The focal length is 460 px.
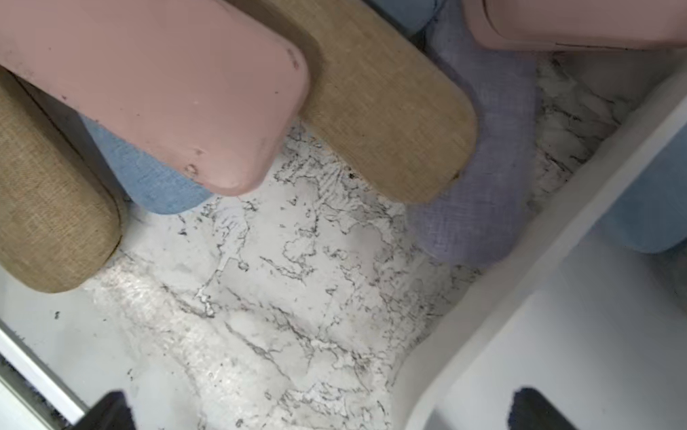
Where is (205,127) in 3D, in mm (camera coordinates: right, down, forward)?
(-60, -36, 191)

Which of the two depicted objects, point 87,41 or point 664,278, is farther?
point 664,278

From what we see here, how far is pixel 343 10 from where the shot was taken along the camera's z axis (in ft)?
0.698

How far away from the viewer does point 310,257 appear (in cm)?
27.0

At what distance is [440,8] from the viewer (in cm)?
23.5

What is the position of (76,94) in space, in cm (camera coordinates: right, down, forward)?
(-11.4, -4.8, 18.6)

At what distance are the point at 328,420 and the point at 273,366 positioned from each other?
0.044 meters

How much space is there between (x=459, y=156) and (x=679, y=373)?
0.211 metres

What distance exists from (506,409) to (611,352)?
7.3 centimetres

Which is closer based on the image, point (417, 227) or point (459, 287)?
point (417, 227)

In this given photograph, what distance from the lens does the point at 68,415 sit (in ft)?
0.845

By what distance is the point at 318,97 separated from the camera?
217 millimetres

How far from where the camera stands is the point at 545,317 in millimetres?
286

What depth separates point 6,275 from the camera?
250 millimetres

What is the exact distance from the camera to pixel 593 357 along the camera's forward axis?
0.292 m

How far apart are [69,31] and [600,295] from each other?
1.033 feet

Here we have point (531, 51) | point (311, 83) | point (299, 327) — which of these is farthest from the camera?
point (299, 327)

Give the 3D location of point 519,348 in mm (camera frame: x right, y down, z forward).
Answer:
(104, 72, 285)

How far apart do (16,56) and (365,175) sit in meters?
0.159

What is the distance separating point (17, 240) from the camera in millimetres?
221

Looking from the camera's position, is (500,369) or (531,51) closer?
(531,51)

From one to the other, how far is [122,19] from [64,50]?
2.7cm

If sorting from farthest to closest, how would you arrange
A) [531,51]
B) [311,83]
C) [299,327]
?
[299,327] > [531,51] > [311,83]
